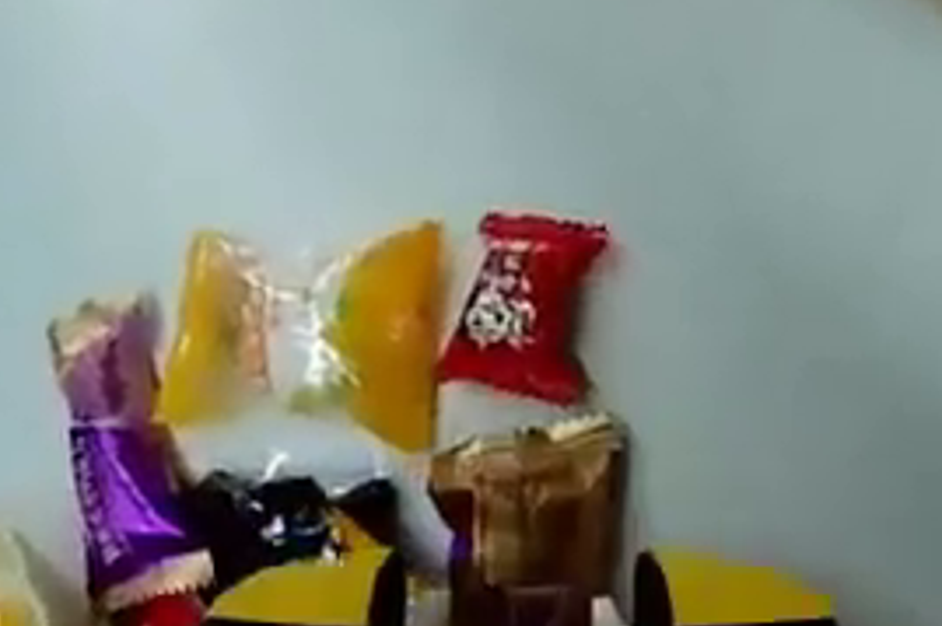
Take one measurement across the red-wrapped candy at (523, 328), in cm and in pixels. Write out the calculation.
True span ≈ 4.0 cm
Endpoints: (510, 393), (546, 218)
Span in pixels = √((546 − 510)² + (393 − 218)²) = 179 px
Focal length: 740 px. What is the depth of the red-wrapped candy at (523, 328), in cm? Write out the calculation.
Depth = focal length × true span ÷ span in pixels = 740 × 4.0 ÷ 179 = 16.5 cm
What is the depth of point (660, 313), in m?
0.162
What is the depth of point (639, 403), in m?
0.155
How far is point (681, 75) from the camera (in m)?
0.187
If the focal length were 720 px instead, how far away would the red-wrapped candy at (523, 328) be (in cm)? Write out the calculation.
Depth = focal length × true span ÷ span in pixels = 720 × 4.0 ÷ 179 = 16.1 cm
